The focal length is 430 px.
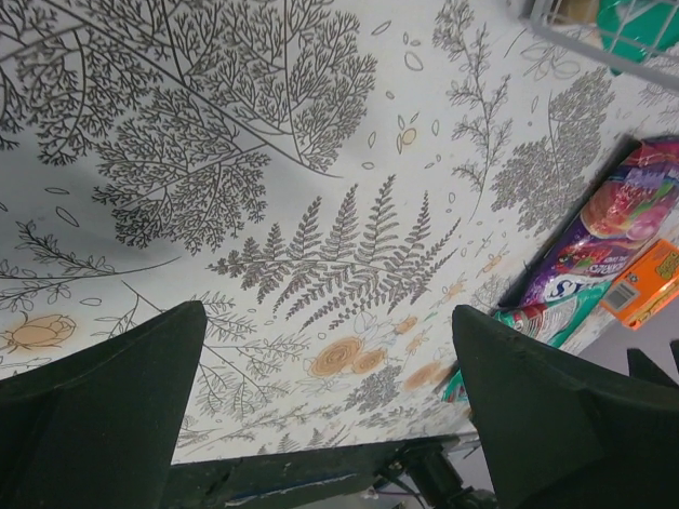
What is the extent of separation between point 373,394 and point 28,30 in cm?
33.7

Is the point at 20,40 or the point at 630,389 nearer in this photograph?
the point at 630,389

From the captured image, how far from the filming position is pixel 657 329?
73.1cm

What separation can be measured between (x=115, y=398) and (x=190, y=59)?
3.53 inches

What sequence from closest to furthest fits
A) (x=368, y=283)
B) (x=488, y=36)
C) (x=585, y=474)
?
(x=585, y=474)
(x=488, y=36)
(x=368, y=283)

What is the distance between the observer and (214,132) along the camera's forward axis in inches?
5.30

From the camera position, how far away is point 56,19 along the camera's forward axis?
0.318 feet

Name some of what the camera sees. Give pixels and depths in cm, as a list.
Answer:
- purple bag (622, 225): 31.4 cm

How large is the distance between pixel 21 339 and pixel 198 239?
72 mm

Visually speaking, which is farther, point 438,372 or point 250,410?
point 438,372

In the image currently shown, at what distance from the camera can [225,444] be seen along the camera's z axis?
0.285 meters

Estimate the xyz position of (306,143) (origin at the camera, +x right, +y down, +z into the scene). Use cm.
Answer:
(-1.2, -4.1, 15.6)

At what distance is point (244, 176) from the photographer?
152mm

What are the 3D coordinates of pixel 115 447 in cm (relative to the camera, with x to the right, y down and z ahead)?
(-4.7, 4.1, 8.7)

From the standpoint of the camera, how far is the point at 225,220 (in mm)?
160

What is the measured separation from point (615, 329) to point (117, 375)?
0.875 metres

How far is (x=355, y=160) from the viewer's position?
17.4 cm

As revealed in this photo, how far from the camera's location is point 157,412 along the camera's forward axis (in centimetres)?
10.8
